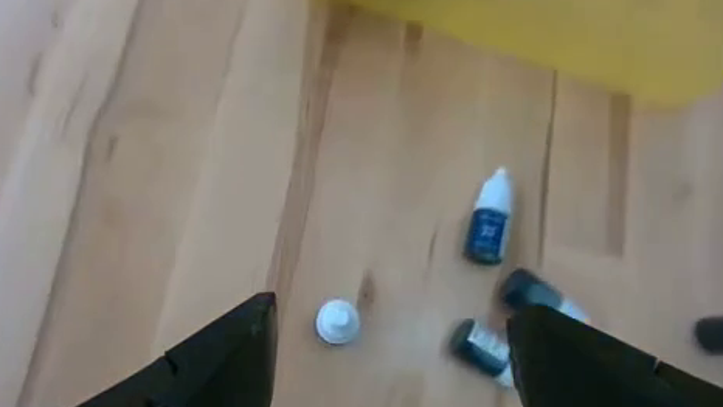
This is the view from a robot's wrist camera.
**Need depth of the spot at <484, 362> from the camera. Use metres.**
0.220

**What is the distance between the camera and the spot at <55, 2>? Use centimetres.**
26.5

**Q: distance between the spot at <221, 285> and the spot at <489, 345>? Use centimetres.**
12.5

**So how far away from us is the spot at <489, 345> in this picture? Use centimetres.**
21.9

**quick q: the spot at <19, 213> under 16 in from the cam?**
Yes

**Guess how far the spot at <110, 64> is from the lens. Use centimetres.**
25.9

